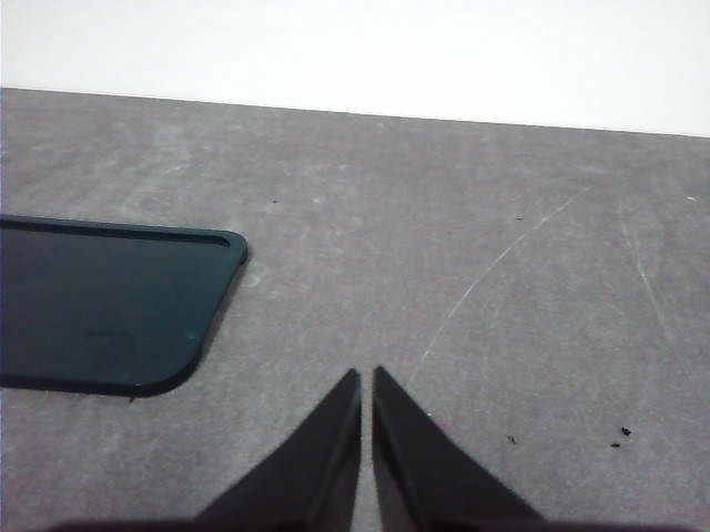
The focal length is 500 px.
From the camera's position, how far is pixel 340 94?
2.224ft

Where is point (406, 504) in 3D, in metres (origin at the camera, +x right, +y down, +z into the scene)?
(0.007, 0.037, 0.078)

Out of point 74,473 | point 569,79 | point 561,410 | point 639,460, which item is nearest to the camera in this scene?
point 74,473

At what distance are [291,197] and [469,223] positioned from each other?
0.543 feet

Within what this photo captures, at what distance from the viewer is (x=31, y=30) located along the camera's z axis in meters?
0.651

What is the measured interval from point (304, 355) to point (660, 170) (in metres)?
0.503

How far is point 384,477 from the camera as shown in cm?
10.1

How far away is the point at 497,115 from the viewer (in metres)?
0.684

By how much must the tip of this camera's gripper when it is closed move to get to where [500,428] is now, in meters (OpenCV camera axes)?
(0.070, 0.055, 0.135)

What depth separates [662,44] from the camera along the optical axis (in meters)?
0.628

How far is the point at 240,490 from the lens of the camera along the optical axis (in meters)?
0.073

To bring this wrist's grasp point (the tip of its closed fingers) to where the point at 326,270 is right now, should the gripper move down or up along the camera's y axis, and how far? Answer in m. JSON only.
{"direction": "up", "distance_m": 0.025}

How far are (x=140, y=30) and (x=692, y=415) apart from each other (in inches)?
27.98

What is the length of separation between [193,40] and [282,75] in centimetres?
11.9

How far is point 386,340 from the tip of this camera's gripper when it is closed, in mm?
187

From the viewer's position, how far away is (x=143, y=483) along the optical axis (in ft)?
0.727

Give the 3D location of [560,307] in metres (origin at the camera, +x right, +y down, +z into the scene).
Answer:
(0.137, 0.030, 0.349)

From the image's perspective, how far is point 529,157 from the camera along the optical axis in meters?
0.592

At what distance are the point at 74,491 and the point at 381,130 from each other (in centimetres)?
52.9

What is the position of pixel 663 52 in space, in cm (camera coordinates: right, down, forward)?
(37.9, -26.8, 63.2)

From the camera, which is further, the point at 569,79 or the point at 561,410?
the point at 569,79

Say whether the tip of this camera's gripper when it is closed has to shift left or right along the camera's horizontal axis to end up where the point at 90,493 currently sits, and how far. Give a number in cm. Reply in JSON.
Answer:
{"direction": "left", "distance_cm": 11.9}

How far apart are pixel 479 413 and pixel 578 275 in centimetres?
17.3

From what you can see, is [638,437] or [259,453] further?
[638,437]

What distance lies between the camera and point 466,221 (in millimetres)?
449

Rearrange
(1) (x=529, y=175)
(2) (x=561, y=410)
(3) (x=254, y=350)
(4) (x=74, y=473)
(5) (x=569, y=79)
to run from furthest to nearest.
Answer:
(5) (x=569, y=79) → (1) (x=529, y=175) → (3) (x=254, y=350) → (2) (x=561, y=410) → (4) (x=74, y=473)
